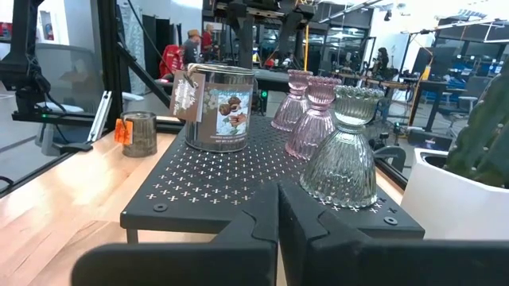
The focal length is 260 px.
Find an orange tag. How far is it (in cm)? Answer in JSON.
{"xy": [122, 128], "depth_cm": 55.2}
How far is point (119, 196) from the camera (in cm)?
42.8
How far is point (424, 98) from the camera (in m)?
4.542
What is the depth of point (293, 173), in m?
0.263
